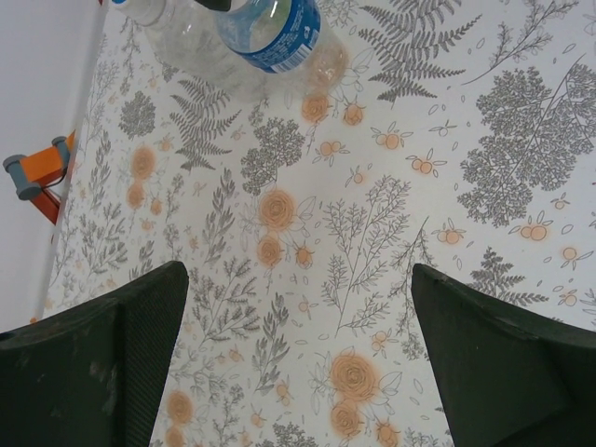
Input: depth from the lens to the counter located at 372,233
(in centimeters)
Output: The depth is 32.4 centimeters.
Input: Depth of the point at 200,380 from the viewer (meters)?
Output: Looks like 0.409 meters.
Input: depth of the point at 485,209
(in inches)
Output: It's roughly 11.2 inches from the lens.
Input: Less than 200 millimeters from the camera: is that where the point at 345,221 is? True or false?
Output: false
